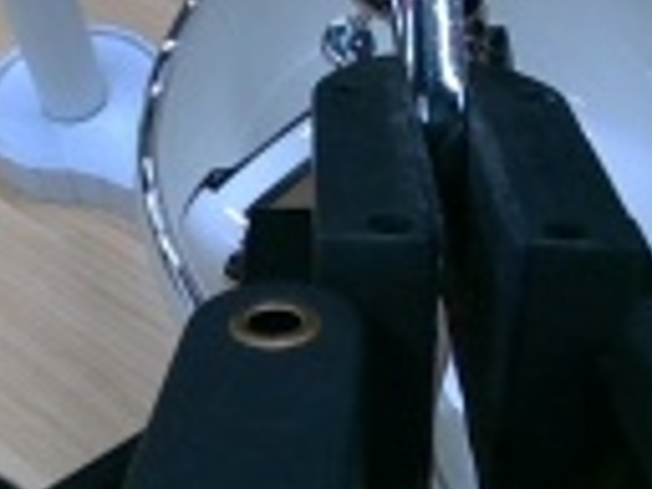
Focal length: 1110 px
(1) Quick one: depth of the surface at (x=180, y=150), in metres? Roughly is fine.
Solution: 0.23
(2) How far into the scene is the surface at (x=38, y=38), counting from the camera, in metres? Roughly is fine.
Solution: 0.30
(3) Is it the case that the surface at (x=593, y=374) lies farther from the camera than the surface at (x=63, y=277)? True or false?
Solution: false
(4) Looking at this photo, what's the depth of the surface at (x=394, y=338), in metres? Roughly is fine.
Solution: 0.08
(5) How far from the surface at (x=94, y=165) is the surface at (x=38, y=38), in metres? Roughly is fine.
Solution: 0.04
